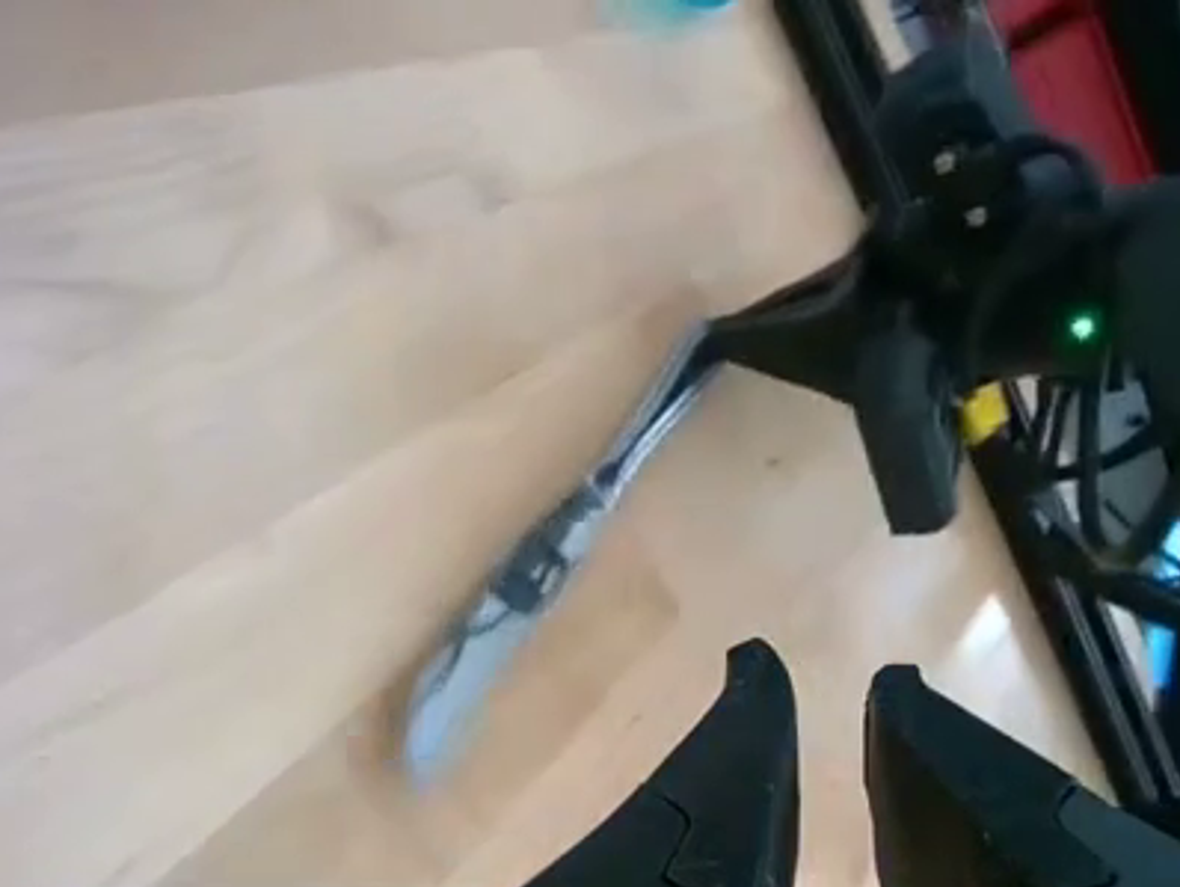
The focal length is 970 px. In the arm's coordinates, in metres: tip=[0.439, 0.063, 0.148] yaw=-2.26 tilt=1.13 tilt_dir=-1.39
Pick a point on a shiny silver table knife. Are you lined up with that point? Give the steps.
Shiny silver table knife: at (526, 582)
Spot straight below the gripper: (198, 820)
Gap right in the image ≈ 0.073 m
Gap up in the image ≈ 0.073 m
Image right, in the arm's axes = (cos(yaw), sin(yaw)) = (cos(-2.26), sin(-2.26)) = (-0.636, -0.772)
Image up, in the arm's axes = (-sin(yaw), cos(yaw)) = (0.772, -0.636)
Move = gap right * image right + gap up * image up = 0.073 * (-0.636, -0.772) + 0.073 * (0.772, -0.636) = (0.010, -0.103) m
New position = tip + move = (0.439, 0.063) + (0.010, -0.103) = (0.449, -0.040) m
Distance to move = sqrt(0.010^2 + (-0.103)^2) = 0.103 m
Lined up (within 0.02 m)? 0.103 >= 0.02, so no
